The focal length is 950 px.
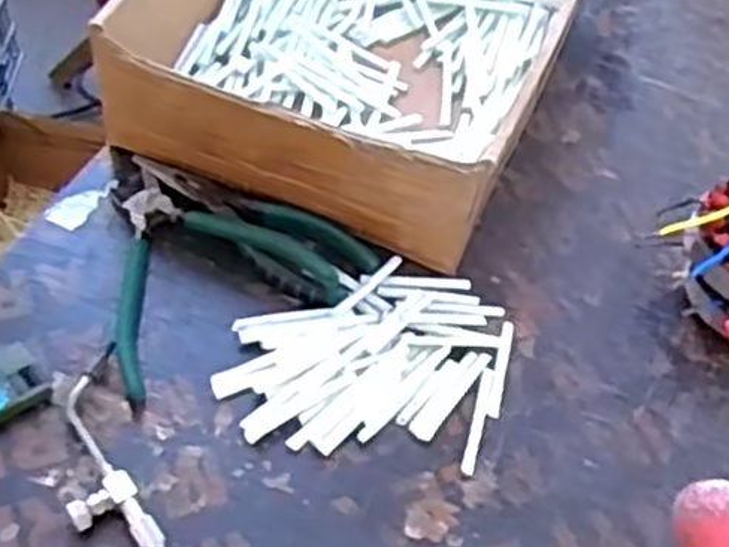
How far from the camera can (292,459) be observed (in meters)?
0.484

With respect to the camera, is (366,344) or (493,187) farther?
(493,187)

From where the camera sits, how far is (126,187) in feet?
1.884

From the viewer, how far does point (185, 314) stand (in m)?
0.530

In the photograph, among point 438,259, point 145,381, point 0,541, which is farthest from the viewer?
point 438,259

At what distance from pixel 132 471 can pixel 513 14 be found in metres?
0.425

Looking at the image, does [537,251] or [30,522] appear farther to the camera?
[537,251]

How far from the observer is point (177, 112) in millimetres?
570

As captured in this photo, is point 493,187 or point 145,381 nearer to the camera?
point 145,381

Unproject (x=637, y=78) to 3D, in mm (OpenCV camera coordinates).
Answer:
(199, -143, 706)

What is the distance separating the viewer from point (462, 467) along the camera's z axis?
19.26 inches

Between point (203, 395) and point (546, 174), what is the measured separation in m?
0.273

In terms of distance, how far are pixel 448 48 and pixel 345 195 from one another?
0.643 ft

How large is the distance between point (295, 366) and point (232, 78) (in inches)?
8.91

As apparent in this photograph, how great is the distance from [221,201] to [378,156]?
11.4 centimetres

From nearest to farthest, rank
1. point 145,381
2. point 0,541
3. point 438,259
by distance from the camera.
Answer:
1. point 0,541
2. point 145,381
3. point 438,259

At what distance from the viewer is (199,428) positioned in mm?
487

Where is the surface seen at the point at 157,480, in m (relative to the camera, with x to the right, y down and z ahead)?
(-0.102, 0.102, 0.465)

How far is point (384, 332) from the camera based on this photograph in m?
0.521

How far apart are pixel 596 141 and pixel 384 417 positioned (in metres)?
0.274

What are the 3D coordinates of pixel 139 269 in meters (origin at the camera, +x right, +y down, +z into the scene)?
(-0.129, -0.002, 0.545)

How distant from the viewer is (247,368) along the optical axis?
50.8 centimetres

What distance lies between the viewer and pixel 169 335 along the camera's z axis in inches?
20.54
